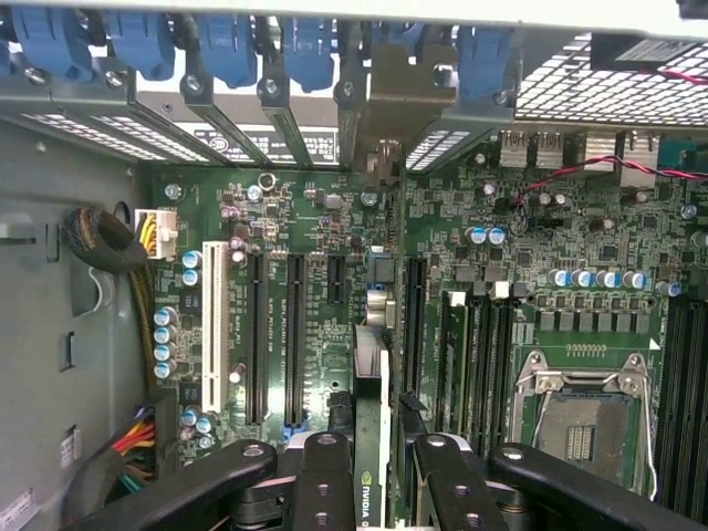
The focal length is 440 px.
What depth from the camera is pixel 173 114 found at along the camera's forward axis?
131mm

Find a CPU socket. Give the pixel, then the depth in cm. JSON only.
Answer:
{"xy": [586, 416], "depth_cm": 23.6}

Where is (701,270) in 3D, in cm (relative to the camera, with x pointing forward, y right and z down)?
(23.2, 18.8, 0.0)

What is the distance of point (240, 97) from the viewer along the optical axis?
117mm

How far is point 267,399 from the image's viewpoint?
0.230m

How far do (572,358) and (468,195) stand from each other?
0.345ft

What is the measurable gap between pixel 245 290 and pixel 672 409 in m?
0.242

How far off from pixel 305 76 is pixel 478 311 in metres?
0.160

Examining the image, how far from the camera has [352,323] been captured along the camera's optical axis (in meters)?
0.230

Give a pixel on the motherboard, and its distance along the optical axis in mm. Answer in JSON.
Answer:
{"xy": [553, 221], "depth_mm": 223}

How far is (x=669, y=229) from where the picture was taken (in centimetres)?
23.1

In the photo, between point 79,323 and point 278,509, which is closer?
point 278,509

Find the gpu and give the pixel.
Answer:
(373,375)

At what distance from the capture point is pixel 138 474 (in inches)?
7.82

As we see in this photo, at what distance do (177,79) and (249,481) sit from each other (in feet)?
0.327

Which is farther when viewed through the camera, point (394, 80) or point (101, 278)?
point (101, 278)

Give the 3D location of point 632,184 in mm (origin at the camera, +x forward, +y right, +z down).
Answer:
(199, 129, -40)

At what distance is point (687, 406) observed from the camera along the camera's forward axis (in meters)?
0.237

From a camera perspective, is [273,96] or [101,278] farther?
[101,278]

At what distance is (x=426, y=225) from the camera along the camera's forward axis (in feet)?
0.745
